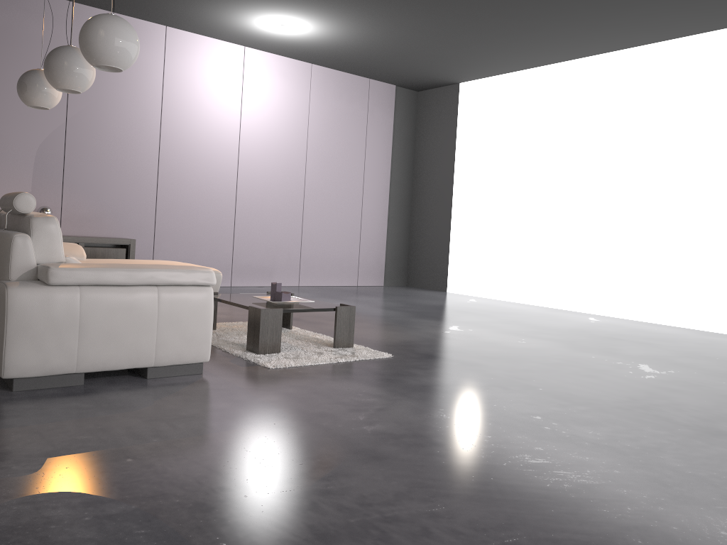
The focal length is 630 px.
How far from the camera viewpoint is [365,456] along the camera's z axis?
6.98 feet

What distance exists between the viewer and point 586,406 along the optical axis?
2.99 meters

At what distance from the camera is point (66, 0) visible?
6.54 metres

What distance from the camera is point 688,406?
3095mm

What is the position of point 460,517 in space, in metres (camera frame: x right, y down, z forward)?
(0.26, 0.75, 1.71)

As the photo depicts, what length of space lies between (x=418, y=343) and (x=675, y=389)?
5.51ft

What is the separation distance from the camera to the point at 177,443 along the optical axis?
2144mm

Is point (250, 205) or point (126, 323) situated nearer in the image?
point (126, 323)

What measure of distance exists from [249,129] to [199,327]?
17.0 feet

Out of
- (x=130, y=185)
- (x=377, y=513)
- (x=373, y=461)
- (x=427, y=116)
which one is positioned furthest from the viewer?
(x=427, y=116)

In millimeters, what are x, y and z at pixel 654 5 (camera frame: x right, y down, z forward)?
(2659, -2155, 5737)

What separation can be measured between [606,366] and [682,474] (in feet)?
6.39

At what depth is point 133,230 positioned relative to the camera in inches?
279

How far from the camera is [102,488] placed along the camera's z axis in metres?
1.75

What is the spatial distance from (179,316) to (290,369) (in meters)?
0.69

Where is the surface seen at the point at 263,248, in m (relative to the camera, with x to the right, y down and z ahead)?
(-1.29, 0.08, 8.12)

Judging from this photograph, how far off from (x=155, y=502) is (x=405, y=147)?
325 inches

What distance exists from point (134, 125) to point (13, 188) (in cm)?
141

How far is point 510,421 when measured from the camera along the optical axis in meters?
2.65

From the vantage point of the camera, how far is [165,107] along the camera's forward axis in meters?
7.24

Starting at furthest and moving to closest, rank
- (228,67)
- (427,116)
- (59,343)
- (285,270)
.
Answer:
(427,116) > (285,270) > (228,67) > (59,343)

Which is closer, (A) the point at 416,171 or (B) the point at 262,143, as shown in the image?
(B) the point at 262,143
